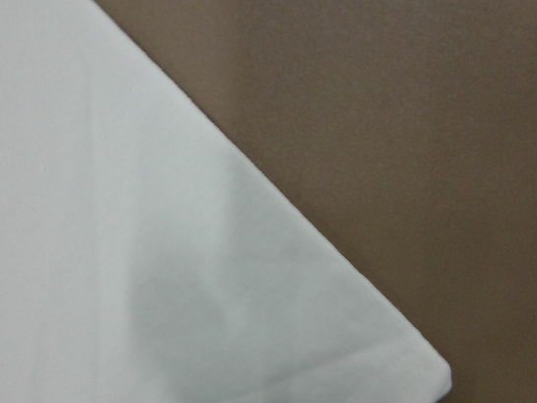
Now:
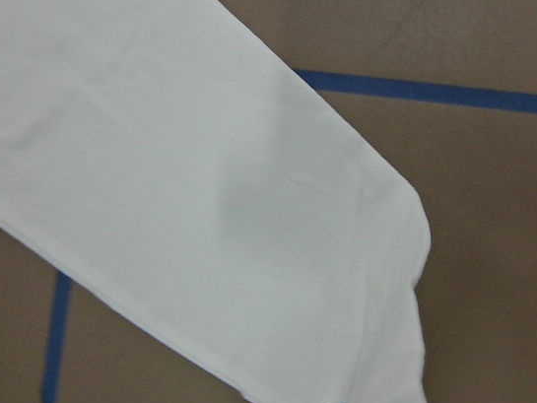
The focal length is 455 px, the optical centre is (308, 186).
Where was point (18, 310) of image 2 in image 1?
out of view
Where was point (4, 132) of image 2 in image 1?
out of view
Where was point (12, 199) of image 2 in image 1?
out of view
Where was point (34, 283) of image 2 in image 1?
out of view
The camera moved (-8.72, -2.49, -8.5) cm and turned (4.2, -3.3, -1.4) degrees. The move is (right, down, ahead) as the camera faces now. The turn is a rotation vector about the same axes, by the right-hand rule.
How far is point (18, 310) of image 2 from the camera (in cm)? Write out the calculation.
Same point in image 1: out of view, so can't triangulate
Depth by eye ≈ 25.9 cm
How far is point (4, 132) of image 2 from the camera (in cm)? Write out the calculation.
Same point in image 1: out of view, so can't triangulate
Depth by eye ≈ 26.5 cm
